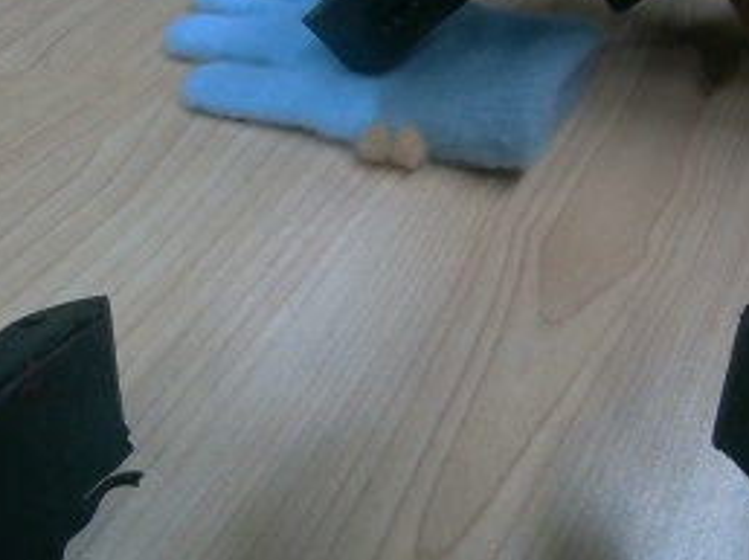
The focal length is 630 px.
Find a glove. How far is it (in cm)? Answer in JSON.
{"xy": [474, 103], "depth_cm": 15.9}
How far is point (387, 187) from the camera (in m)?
0.166
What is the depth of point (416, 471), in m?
0.121
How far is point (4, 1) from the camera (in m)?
0.224
